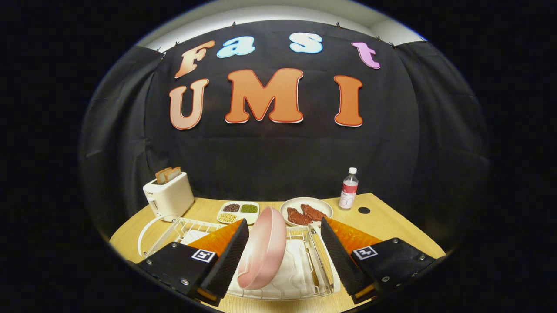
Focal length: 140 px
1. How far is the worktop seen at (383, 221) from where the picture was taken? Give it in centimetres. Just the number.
38
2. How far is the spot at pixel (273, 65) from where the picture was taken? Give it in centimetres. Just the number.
51
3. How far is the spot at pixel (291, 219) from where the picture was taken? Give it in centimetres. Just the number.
45
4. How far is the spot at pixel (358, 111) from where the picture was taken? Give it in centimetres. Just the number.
57
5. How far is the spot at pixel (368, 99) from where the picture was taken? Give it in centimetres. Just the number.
55
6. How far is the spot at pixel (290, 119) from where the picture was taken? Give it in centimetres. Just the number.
58
